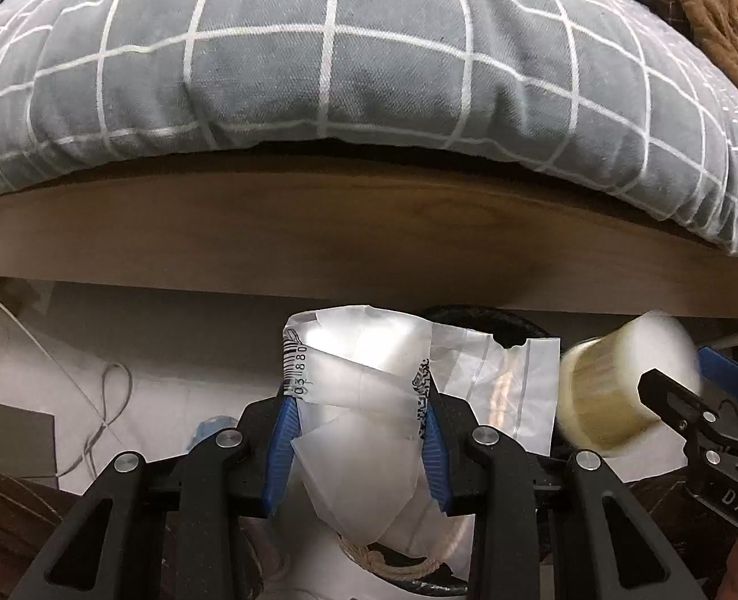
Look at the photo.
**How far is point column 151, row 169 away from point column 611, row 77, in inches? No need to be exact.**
9 inches

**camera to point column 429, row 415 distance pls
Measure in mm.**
95 millimeters

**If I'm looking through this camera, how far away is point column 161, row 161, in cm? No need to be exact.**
15 centimeters

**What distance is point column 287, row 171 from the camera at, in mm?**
160 millimeters

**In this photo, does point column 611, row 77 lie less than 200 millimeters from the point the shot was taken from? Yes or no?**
yes

